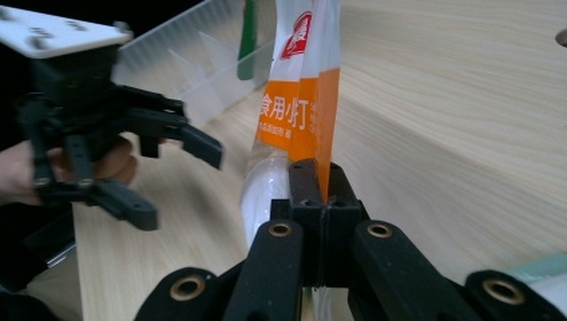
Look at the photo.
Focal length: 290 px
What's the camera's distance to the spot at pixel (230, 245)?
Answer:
24.4 centimeters
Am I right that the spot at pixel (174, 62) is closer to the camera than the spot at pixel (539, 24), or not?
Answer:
No
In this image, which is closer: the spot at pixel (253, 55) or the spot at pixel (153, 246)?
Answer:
The spot at pixel (153, 246)
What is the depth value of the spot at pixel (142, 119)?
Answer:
22.7 centimeters
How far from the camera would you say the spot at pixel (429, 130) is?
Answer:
25.9 centimeters
